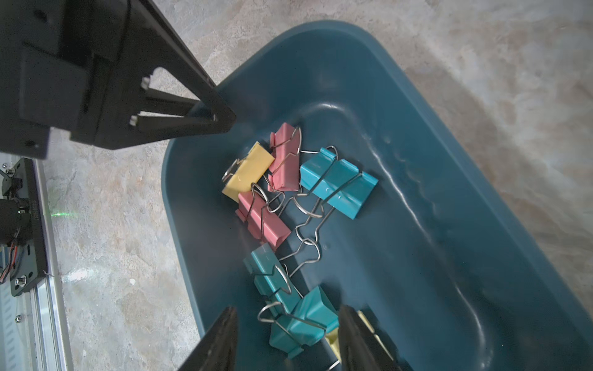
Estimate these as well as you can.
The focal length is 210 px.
further back: the teal clip near (x=301, y=323) or the point at (x=235, y=215) ... the point at (x=235, y=215)
3D distance between the point at (x=441, y=32) and the teal clip near (x=301, y=323) ... 23.7 centimeters
nearest pick (the point at (x=441, y=32), the point at (x=160, y=30)) ... the point at (x=160, y=30)
estimated depth of the point at (x=521, y=16) ... 14.8 centimeters
the point at (x=305, y=244) depth estimate ... 17.7 centimeters
